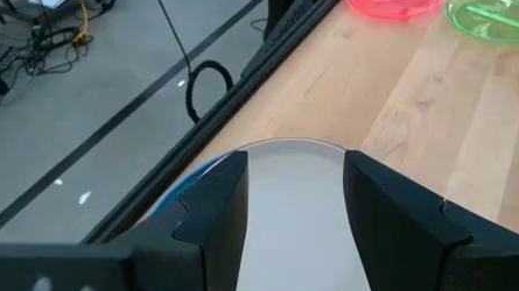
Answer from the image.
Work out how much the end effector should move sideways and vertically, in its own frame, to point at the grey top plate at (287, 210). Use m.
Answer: right 0.014 m / down 0.162 m
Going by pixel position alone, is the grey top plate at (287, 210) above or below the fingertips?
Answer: below
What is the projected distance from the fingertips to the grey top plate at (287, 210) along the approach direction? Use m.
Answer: 0.215 m
